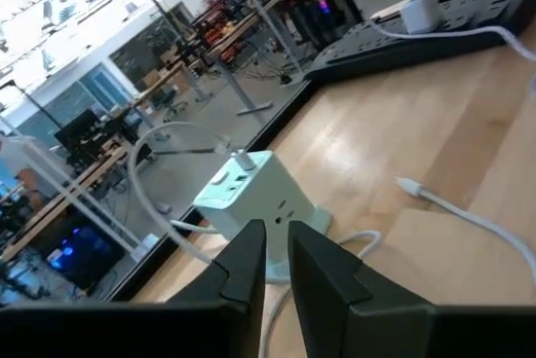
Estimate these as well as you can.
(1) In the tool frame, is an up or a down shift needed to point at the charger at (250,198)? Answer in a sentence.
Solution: For pointing at the charger at (250,198), the required vertical shift in the gripper's own frame is down.
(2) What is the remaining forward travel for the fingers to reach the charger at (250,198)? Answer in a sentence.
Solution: The forward offset of the charger at (250,198) from the gripper's fingertips along the tool axis is 141 mm.
